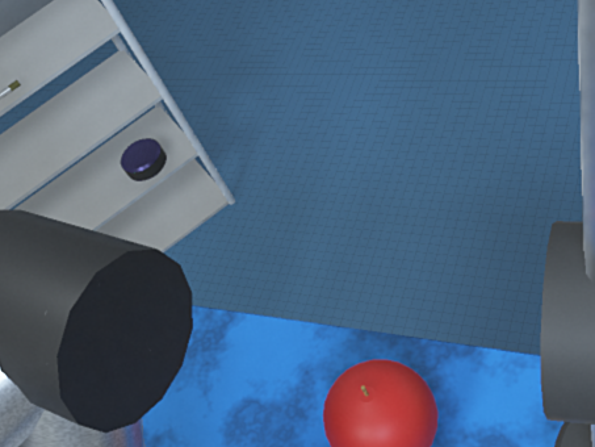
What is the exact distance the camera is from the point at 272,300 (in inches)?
58.05

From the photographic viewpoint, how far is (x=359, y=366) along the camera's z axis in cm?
50.9

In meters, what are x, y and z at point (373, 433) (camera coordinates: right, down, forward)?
(0.046, 0.128, 0.476)

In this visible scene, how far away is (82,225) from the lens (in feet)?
5.003

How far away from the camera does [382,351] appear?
1.901ft

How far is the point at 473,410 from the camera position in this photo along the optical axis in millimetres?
530

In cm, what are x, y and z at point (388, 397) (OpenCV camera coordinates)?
(5.6, 10.7, 48.2)

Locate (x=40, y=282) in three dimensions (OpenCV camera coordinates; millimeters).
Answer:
(-92, 21, 286)

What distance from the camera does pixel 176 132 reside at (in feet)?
5.244

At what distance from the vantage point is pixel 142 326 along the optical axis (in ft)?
1.006

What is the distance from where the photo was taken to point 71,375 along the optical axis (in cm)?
27.9

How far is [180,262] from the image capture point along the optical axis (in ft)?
5.269
